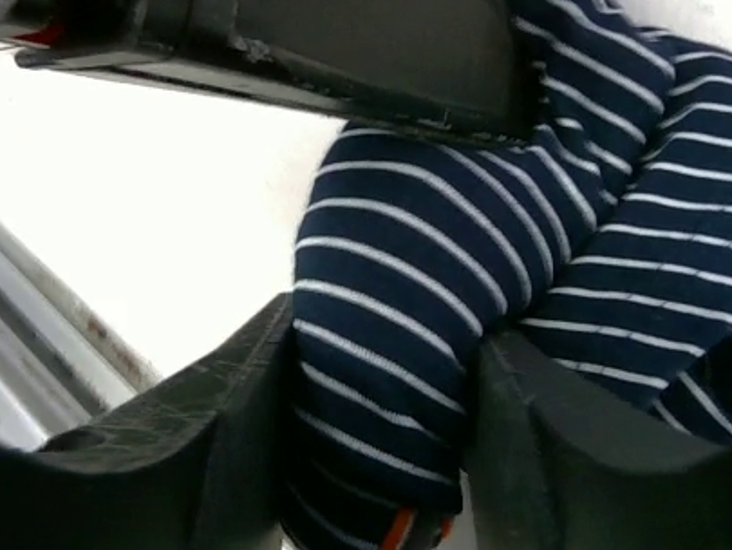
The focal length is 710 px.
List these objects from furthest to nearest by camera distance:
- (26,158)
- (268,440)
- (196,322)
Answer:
(26,158) → (196,322) → (268,440)

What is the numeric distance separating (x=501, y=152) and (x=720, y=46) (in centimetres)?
5.3

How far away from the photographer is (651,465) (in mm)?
65

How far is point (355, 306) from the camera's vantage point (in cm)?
11.9

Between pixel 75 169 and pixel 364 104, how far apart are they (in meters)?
0.154

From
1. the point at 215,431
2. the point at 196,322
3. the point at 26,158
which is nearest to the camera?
the point at 215,431

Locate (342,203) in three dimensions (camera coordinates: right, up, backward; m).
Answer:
(-0.004, 0.013, -0.124)

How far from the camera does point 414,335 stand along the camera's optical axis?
117 millimetres

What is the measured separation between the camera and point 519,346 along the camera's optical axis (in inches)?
4.43

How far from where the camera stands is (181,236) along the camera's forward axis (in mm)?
202

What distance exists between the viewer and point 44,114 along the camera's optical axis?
9.27 inches

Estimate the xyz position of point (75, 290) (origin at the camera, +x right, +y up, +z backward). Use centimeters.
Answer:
(-9.0, -0.5, -22.3)

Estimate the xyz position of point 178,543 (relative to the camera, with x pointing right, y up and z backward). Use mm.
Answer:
(-17, -24, -67)

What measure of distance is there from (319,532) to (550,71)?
0.090m

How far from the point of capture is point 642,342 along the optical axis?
119mm

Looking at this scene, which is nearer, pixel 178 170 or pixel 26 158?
pixel 178 170

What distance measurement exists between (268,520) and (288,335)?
30 millimetres

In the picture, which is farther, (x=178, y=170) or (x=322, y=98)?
(x=178, y=170)

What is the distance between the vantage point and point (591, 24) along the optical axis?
0.406 ft

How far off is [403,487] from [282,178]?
0.093 metres

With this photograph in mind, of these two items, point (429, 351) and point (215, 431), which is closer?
point (215, 431)

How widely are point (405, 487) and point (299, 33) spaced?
0.074 m

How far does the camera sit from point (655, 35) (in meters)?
0.134
